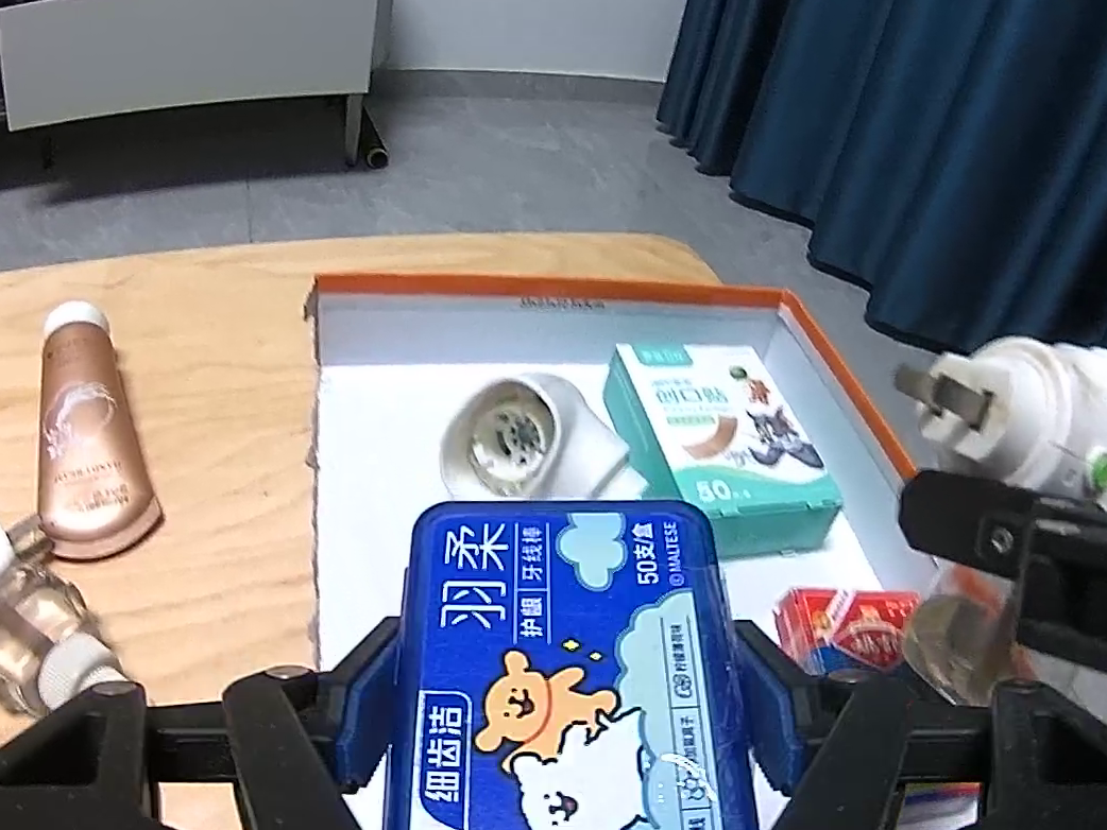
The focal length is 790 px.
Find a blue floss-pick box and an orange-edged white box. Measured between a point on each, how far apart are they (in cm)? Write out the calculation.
Blue floss-pick box: pixel (563, 664), depth ≈ 12.7 cm
Orange-edged white box: pixel (382, 388), depth ≈ 34.1 cm
Offset across the image ≈ 10.4 cm
Depth offset = 34.1 - 12.7 = 21.4 cm
Total distance = sqrt(offset across the image^2 + depth offset^2) = sqrt(10.4^2 + 21.4^2) = 23.8 cm
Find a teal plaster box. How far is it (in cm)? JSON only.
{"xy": [722, 452], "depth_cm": 30.3}
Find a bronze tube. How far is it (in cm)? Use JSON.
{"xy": [85, 442], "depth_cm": 26.5}
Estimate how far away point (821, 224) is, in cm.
133.1
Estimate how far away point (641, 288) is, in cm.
35.6
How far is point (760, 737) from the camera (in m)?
0.12
